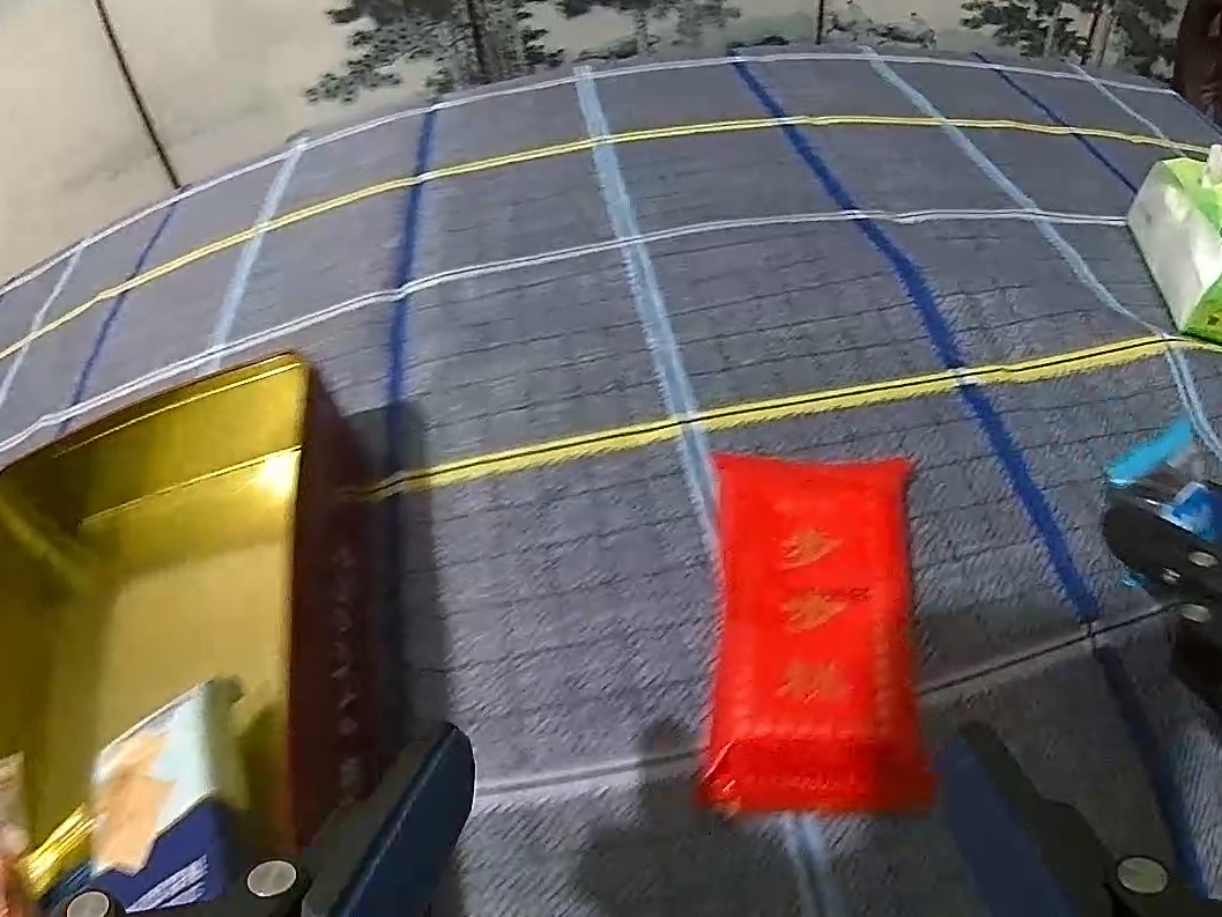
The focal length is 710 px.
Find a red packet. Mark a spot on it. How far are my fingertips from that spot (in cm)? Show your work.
Where the fingertips would meet: pixel (705, 726), depth ≈ 13.1 cm
Red packet: pixel (814, 635), depth ≈ 18.1 cm
Forward = object depth - fingertip depth = 18.1 - 13.1 = 5.0 cm
Right of the fingertips ≈ 2.8 cm
Down from the fingertips ≈ -1.1 cm
Straight-line distance = √(forward² + right² + down²) = √(5.0² + 2.8² + (-1.1)²) = 5.8 cm
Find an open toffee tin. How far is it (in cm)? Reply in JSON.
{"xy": [132, 554], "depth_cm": 21.3}
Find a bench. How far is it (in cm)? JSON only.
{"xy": [594, 242], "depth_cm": 29.3}
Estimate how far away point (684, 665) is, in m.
0.194
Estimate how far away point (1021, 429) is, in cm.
23.5
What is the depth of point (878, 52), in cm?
42.9
